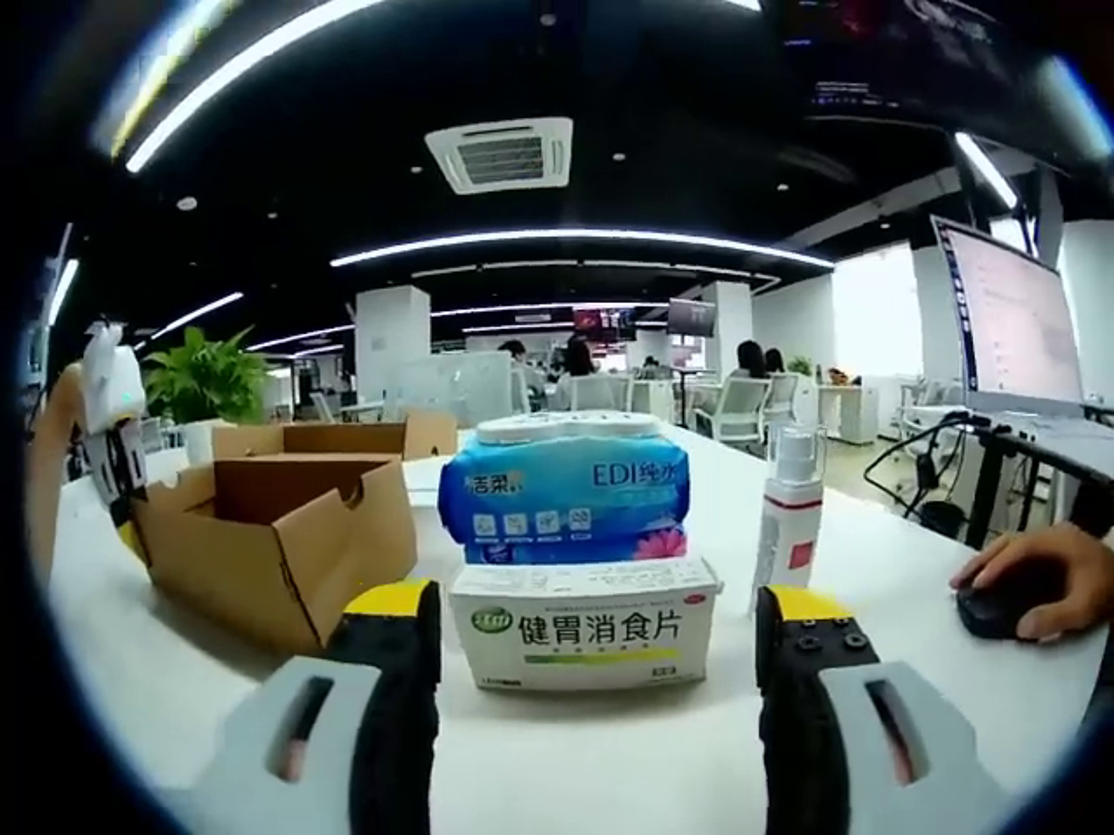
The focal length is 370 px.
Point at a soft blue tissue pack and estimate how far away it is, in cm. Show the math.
Location: (566, 496)
Edge pixels: (439, 492), (689, 484)
Apparent span = sqrt((689 - 439)^2 + (492 - 484)^2) = 250 px
Physical span ≈ 13.8 cm
Depth = focal length * physical span / apparent span = 370 * 13.8 / 250 = 20.4 cm
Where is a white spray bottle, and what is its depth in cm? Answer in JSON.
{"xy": [792, 505], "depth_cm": 16.2}
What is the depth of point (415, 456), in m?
0.299
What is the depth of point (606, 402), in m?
2.742
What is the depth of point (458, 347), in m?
4.776
